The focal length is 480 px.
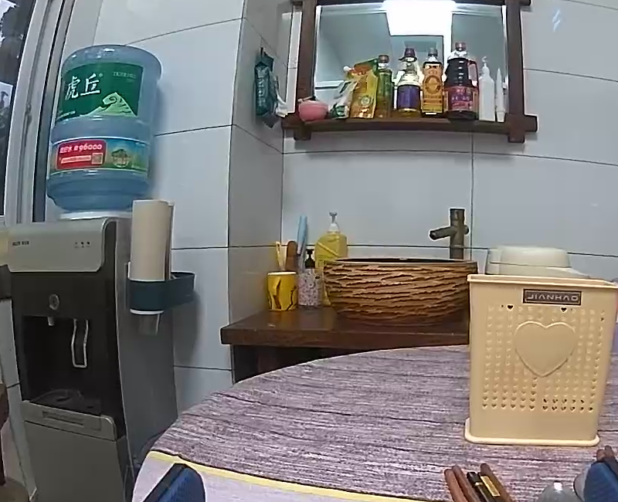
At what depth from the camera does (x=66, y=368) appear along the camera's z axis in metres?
0.95

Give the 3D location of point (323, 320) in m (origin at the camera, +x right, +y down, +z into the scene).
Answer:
(0.033, 0.163, 1.118)

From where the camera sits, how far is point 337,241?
1.41m

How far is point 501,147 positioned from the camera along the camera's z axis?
4.442 feet

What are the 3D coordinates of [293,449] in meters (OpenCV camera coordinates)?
(-0.018, 0.177, 0.402)

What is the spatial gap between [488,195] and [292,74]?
2.438ft

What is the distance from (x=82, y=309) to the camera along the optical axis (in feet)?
3.01

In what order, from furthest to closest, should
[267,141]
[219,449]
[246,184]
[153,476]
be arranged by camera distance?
1. [267,141]
2. [246,184]
3. [219,449]
4. [153,476]

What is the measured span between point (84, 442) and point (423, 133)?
125.5 cm

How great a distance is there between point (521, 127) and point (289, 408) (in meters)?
1.16

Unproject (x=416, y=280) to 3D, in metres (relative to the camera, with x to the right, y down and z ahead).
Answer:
(0.230, 0.062, 0.997)

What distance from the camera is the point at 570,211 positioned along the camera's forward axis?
1300mm

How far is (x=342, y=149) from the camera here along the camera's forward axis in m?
1.48

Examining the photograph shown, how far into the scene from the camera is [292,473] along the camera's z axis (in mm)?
358

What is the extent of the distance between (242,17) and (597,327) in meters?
1.12

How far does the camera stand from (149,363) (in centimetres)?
104.7

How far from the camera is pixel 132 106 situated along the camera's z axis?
39.78 inches

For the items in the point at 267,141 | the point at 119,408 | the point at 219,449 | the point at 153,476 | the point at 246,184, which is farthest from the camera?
the point at 267,141

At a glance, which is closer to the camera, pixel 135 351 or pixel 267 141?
pixel 135 351

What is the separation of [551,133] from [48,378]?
5.090 feet

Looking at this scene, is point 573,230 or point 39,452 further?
point 573,230

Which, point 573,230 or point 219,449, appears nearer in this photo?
point 219,449

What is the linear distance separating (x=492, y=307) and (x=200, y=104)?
97.9 cm
